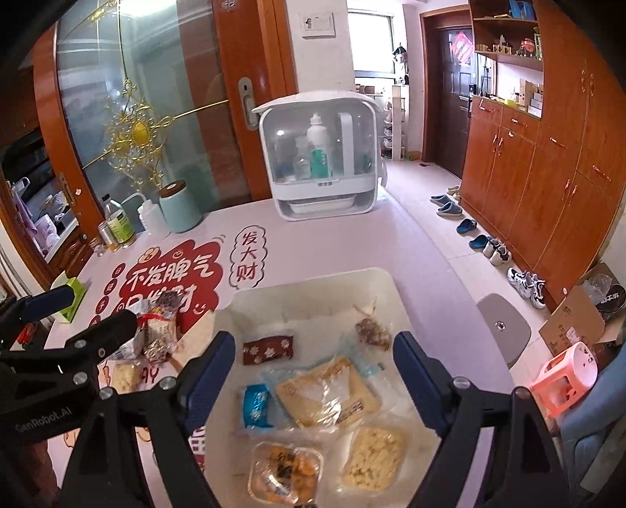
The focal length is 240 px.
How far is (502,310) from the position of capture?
666mm

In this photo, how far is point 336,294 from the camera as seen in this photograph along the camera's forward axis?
350 mm

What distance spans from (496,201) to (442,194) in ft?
2.400

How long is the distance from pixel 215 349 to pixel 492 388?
0.371 m

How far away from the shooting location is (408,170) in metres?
2.525

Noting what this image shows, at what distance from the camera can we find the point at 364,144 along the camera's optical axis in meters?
0.459

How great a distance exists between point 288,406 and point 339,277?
0.609 ft

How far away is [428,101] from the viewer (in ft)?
7.025

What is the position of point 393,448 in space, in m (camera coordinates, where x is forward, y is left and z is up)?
(0.201, -0.089, -0.200)

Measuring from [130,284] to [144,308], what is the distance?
152 mm

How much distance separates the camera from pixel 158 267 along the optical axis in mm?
530

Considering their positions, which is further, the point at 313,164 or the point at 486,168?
the point at 486,168

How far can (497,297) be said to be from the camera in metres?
0.706

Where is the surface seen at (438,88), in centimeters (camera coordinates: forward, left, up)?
(200.3, -154.2, 223.3)

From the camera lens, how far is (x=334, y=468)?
206mm

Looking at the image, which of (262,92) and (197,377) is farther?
(262,92)

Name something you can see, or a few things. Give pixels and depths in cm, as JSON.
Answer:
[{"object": "white bin", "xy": [313, 281], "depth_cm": 32.9}, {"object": "dark red pack", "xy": [268, 347], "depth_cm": 33.4}, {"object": "tan pack", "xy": [326, 392], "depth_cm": 25.8}, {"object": "grey stool", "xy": [504, 333], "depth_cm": 60.3}, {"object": "blue pack", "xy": [256, 404], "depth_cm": 26.5}, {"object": "small brown snack", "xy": [372, 333], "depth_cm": 32.4}]

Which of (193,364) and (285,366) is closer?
(193,364)
